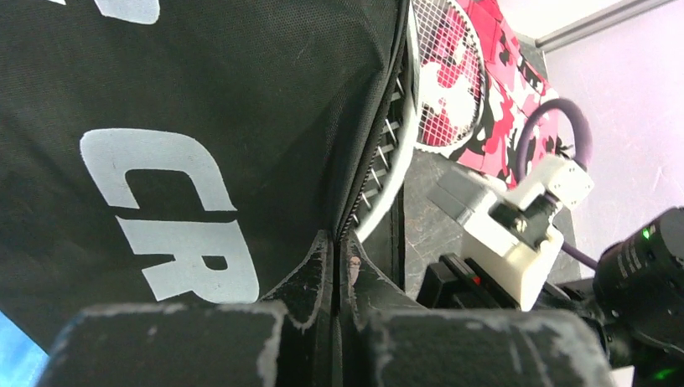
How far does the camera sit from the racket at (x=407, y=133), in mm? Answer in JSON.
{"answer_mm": 130}

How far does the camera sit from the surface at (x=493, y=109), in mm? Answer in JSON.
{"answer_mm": 509}

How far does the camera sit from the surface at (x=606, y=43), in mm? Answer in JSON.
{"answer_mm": 677}

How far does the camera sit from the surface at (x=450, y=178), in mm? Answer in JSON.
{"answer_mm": 193}

